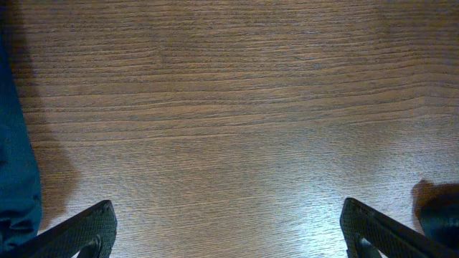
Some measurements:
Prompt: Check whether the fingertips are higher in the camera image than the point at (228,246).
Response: Yes.

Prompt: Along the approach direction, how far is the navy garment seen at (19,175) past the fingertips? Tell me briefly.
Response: Estimated 4.7cm.

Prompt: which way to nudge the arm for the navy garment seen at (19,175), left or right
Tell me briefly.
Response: Left, no doubt.

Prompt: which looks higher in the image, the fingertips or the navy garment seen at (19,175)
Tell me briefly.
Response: In the image, the navy garment seen at (19,175) appears higher than the fingertips.

